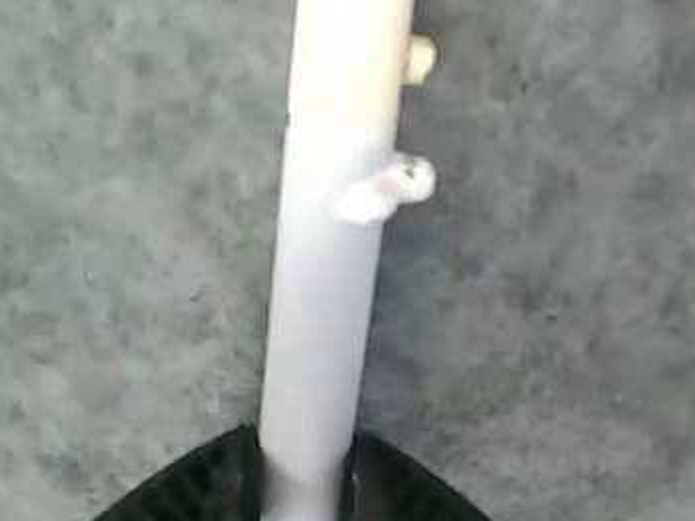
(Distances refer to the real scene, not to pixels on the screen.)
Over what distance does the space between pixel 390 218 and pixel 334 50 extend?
2.4 centimetres

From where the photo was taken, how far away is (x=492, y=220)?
110mm

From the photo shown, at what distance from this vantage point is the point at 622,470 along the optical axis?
0.12m

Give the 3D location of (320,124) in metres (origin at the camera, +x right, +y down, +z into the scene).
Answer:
(-0.003, -0.014, 0.096)

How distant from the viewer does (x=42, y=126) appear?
10.6 cm

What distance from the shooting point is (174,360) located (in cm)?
11.7

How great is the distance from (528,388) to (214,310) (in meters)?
0.04

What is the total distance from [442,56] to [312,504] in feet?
0.19

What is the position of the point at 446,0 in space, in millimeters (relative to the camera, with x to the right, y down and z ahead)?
(11, -28, 101)

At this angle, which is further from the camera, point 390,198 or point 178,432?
point 178,432

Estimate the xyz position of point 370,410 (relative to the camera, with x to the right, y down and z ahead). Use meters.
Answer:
(0.003, 0.020, 0.119)

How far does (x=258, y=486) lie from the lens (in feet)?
0.38

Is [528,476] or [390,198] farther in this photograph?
[528,476]

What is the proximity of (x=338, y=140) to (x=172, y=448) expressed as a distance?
51 millimetres

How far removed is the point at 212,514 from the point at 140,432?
2.1 centimetres

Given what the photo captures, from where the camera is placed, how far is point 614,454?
0.393 ft

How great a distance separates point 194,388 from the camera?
0.387 ft

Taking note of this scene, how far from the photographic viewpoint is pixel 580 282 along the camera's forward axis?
11.2 centimetres

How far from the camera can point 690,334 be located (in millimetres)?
114
